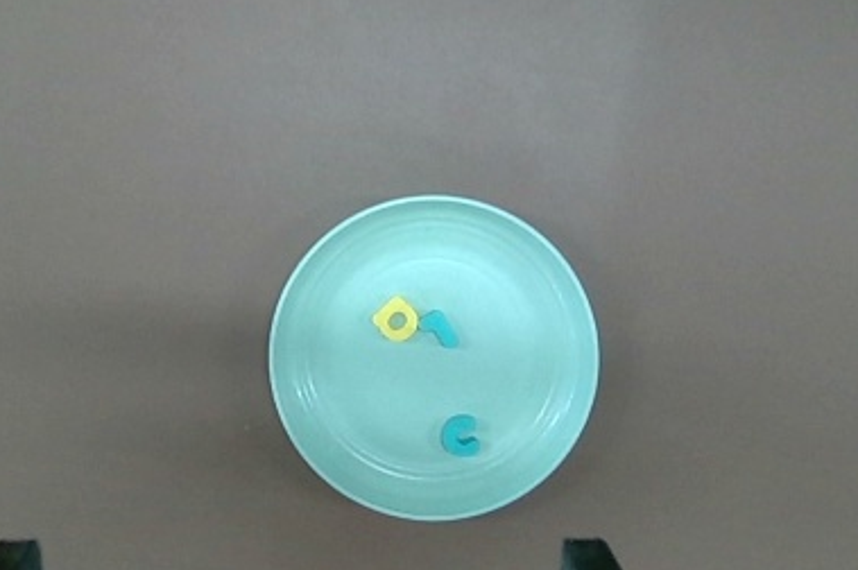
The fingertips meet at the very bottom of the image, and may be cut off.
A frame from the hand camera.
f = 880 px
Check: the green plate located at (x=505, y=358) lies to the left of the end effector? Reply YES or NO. NO
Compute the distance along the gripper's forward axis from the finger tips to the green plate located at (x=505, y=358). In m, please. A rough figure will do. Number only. 0.38
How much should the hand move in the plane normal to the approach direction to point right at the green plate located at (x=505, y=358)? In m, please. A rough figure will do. right by 0.10, down by 0.05
